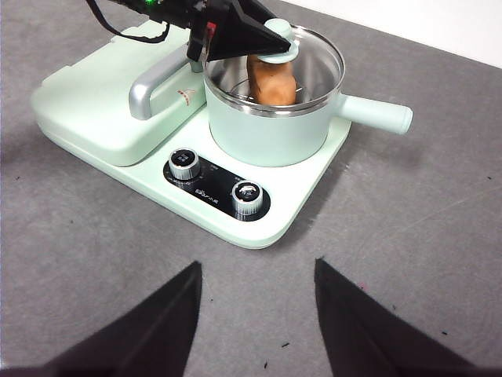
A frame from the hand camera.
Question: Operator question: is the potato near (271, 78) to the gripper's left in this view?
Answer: no

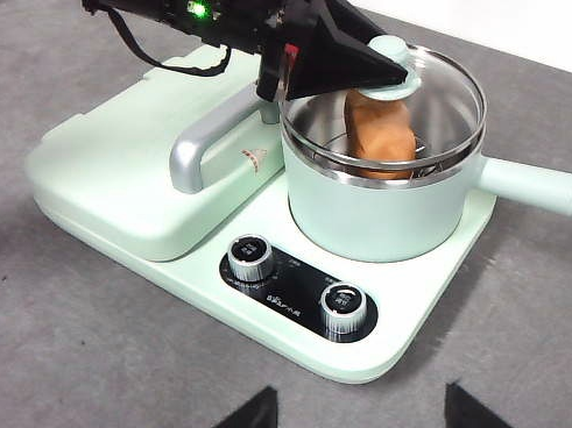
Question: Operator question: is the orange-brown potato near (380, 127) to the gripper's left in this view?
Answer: no

